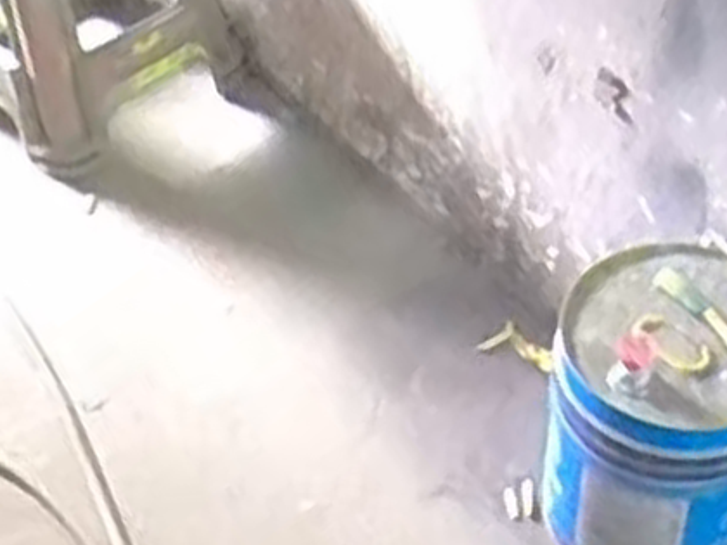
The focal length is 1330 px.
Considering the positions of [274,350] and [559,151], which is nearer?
[559,151]

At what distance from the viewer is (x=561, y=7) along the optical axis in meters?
1.590

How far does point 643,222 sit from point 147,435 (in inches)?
28.82

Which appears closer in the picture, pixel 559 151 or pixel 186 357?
pixel 559 151

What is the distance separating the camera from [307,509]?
1786mm

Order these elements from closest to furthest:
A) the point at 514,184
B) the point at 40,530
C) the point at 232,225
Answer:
the point at 40,530 → the point at 514,184 → the point at 232,225

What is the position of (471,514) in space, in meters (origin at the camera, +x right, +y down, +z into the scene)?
(0.143, 0.321, 1.751)

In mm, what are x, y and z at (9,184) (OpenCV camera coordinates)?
(-588, -147, 2280)

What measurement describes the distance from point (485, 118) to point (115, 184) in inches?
27.07

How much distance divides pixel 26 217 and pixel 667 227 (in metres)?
1.082

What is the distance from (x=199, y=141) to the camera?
7.963 ft

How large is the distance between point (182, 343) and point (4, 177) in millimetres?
542

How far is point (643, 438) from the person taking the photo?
4.568ft

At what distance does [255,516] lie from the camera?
1.768 m

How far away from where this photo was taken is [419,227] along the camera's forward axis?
211.4 cm

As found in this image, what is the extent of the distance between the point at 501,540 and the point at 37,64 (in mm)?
1037

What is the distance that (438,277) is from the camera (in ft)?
6.748

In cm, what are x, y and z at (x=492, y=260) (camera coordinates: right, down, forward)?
(19.9, -1.9, 204.8)

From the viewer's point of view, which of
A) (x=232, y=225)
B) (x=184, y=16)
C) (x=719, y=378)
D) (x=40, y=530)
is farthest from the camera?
(x=184, y=16)

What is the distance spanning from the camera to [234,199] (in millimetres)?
2116

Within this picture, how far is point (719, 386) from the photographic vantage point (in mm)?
1435

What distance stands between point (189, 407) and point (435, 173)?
55.2cm

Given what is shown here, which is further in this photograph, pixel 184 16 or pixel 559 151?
pixel 184 16
